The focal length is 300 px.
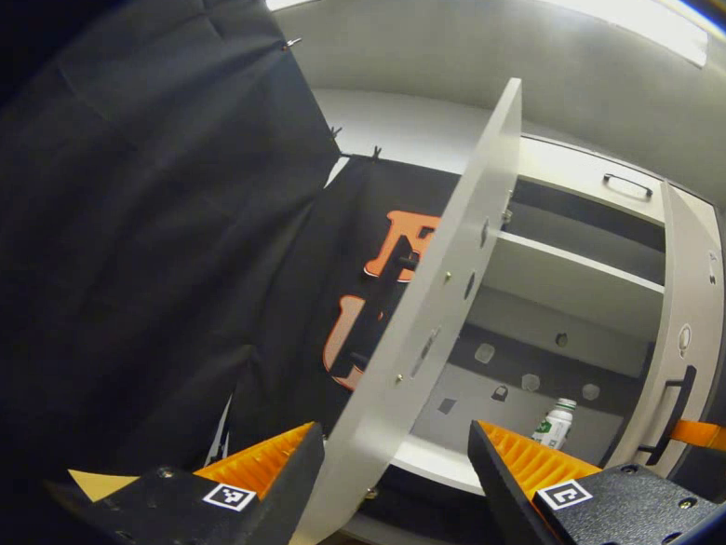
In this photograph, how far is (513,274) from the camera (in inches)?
22.23

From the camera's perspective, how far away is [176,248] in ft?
1.871

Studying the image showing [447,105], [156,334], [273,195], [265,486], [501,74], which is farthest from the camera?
[447,105]

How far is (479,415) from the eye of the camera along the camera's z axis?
56.5 cm

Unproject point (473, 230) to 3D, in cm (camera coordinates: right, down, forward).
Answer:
(10.1, -4.5, 25.9)

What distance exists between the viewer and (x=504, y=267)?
55.6 centimetres

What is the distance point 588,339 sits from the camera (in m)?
0.544

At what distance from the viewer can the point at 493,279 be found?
63.1 centimetres

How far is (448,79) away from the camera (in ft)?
5.932

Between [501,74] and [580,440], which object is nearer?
[580,440]

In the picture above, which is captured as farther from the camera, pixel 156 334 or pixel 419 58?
pixel 419 58

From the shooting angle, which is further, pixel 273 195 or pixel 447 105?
pixel 447 105

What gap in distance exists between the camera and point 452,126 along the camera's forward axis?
1862 millimetres

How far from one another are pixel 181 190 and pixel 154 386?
1.684 ft

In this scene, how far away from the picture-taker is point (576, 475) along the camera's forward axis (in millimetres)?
62

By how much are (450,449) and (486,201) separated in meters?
0.595

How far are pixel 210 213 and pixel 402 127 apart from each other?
1.855 meters

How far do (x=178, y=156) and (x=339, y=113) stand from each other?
7.458ft

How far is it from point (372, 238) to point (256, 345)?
0.556 m

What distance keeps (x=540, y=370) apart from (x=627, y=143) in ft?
6.937

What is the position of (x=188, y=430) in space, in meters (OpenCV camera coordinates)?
(-0.511, 0.488, 0.617)

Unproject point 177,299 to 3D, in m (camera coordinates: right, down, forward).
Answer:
(-0.438, 0.065, 0.598)

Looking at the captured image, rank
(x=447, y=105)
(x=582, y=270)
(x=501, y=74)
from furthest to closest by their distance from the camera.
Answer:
1. (x=447, y=105)
2. (x=501, y=74)
3. (x=582, y=270)
